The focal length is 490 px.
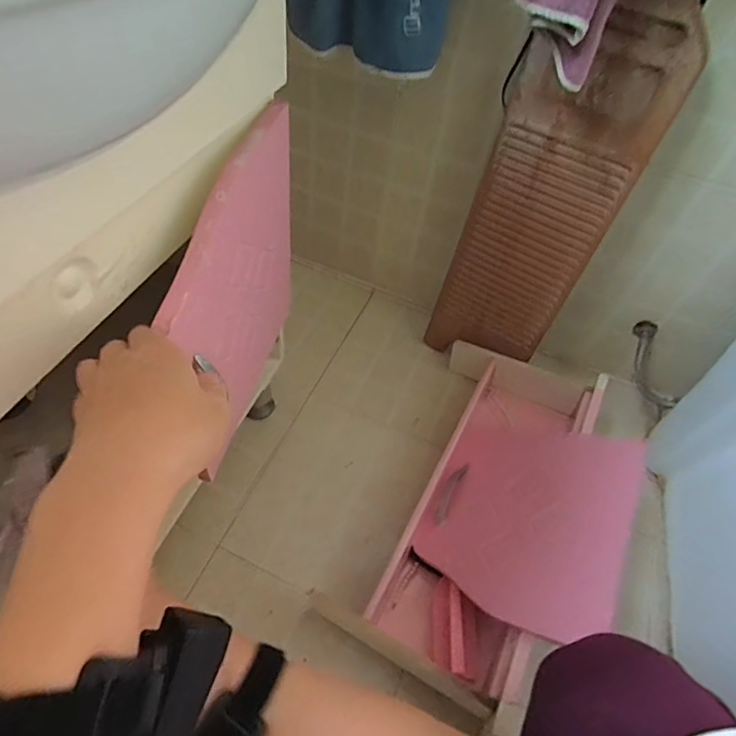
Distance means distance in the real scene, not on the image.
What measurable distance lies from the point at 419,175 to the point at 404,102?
0.113m

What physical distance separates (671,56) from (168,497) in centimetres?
65.9

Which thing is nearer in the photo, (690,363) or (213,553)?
(213,553)

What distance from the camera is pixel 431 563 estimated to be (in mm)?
684

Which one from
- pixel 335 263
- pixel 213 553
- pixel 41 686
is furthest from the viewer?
pixel 335 263

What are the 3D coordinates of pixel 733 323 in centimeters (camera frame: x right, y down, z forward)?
(54.5, -6.9, 75.5)

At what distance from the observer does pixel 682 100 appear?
55.1 cm

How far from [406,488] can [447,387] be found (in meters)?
0.205

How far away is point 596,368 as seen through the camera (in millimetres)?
986

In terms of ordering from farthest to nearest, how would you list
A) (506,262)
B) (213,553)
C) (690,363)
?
(690,363) → (506,262) → (213,553)

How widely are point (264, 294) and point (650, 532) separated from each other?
2.285 feet

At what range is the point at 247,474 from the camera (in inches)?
29.58

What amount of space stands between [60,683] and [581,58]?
62.7 cm

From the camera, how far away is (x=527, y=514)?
2.260 feet

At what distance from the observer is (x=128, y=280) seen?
36.3 centimetres

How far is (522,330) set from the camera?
0.813 metres

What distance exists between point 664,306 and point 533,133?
35.1 centimetres

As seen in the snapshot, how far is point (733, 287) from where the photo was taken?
0.721 m

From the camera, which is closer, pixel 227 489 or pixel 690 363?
pixel 227 489

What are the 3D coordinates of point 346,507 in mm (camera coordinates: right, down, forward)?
(-34, 211, 762)

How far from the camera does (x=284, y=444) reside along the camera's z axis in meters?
0.808

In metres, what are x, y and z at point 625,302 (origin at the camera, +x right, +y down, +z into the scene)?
(0.426, -0.111, 0.829)
